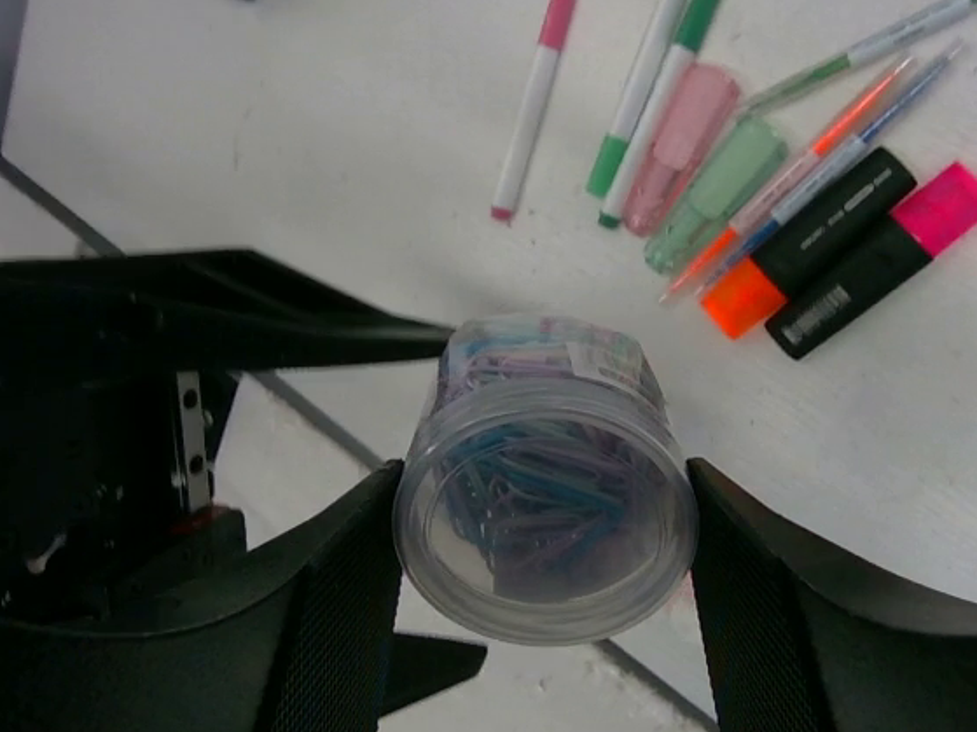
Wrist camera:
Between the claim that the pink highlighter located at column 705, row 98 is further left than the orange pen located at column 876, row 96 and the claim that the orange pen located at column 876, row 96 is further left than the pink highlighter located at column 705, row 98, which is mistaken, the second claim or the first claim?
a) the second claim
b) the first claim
a
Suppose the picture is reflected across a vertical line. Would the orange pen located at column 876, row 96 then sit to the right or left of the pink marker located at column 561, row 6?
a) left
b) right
a
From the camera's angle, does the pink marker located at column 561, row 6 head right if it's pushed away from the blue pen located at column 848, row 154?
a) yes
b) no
b
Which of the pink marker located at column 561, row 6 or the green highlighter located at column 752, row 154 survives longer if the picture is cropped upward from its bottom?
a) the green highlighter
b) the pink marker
b
